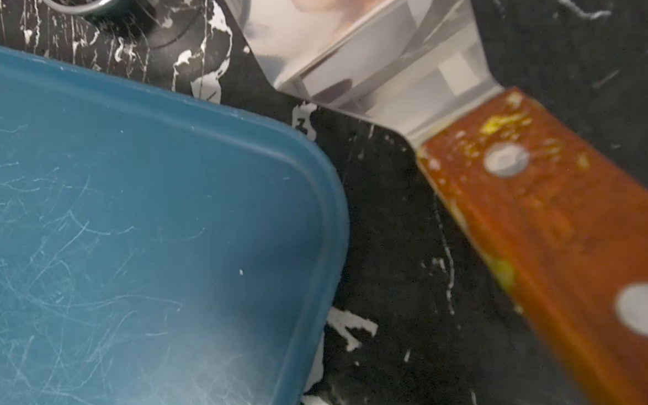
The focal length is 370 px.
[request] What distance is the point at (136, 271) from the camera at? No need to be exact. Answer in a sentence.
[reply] In camera coordinates, the point at (136, 271) has a depth of 141 mm.
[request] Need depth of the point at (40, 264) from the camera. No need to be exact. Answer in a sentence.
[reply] The point at (40, 264) appears at a camera distance of 150 mm.
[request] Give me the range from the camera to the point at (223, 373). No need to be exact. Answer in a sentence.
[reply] From the lens, the point at (223, 373) is about 132 mm away.
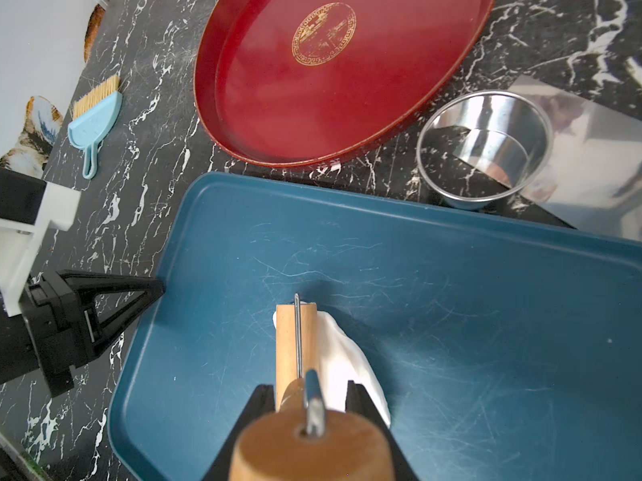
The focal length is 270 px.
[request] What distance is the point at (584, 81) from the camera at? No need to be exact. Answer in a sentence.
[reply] In camera coordinates, the point at (584, 81) has a depth of 180 mm.
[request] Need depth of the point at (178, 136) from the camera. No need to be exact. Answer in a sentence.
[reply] The point at (178, 136) appears at a camera distance of 312 mm.
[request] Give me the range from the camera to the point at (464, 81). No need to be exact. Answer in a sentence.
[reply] From the lens, the point at (464, 81) is about 207 mm away.
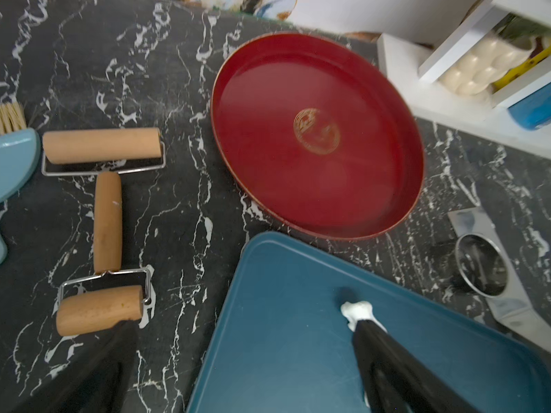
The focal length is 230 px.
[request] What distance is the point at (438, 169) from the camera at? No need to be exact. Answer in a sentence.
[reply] In camera coordinates, the point at (438, 169) has a depth of 391 mm.
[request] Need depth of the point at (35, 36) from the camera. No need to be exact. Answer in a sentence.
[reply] The point at (35, 36) appears at a camera distance of 246 mm.
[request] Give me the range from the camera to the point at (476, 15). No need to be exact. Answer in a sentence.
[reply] From the lens, the point at (476, 15) is about 351 mm away.
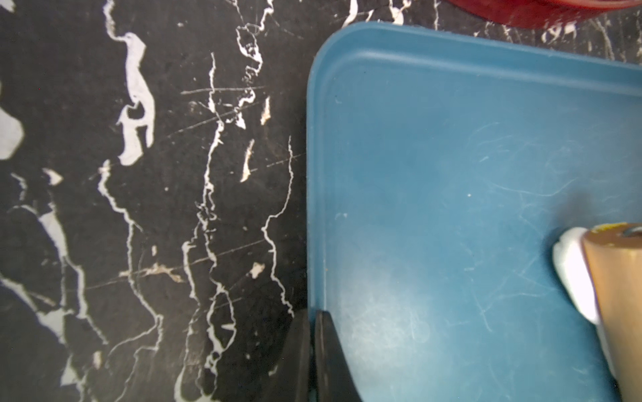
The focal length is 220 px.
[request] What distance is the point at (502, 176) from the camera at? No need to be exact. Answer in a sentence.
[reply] In camera coordinates, the point at (502, 176) has a depth of 122 mm.
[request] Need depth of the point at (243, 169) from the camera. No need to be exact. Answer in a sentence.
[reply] The point at (243, 169) appears at a camera distance of 101 mm.
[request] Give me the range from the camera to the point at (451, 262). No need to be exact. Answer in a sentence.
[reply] From the lens, the point at (451, 262) is about 112 mm away.
